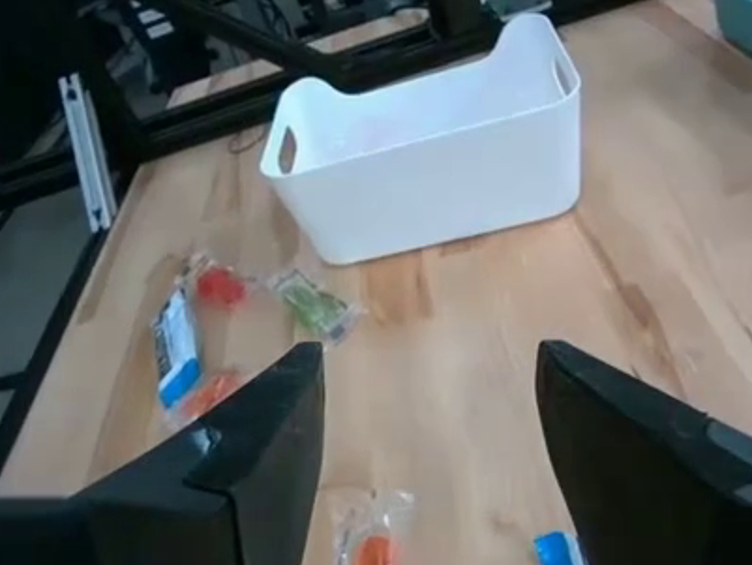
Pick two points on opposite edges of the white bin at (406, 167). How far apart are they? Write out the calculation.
True size ≈ 17.7 cm
Edge pixels: (277, 191), (577, 104)
Apparent size = √((577 - 277)² + (191 - 104)²) = 312 px
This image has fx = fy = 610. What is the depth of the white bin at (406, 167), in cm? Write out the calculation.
Distance = focal length × true size / apparent size = 610 × 17.7 / 312 = 34.6 cm
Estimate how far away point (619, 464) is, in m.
0.08
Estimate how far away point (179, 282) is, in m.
0.45
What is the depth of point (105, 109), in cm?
59.7
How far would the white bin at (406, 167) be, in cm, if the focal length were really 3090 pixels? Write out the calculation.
Distance = focal length × true size / apparent size = 3090 × 17.7 / 312 = 175.3 cm
